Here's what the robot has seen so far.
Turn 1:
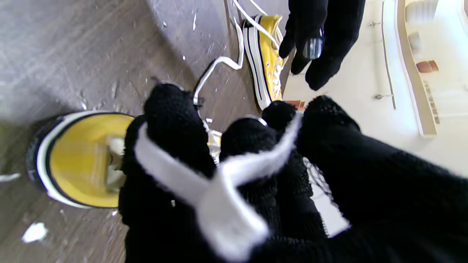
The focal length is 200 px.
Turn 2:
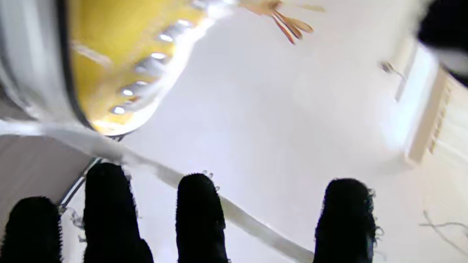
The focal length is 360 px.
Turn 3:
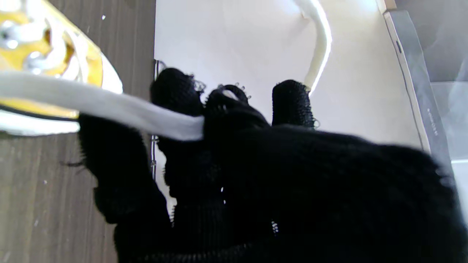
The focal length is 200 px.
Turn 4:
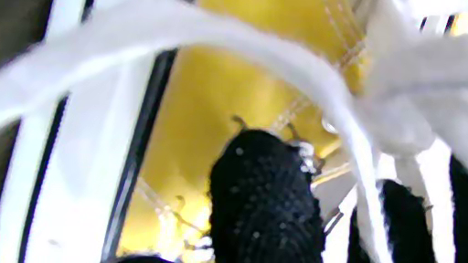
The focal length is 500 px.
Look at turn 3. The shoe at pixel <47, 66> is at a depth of 11.2 cm.
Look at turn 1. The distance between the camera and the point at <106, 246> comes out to 15.8 cm.
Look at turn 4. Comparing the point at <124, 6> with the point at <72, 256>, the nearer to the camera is the point at <124, 6>.
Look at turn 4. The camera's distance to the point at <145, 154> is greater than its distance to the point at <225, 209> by 2.4 cm.
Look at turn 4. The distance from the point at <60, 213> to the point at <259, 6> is 7.1 cm.
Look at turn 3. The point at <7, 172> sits 13.4 cm from the camera.
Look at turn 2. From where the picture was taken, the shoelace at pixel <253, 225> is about 44.1 cm away.
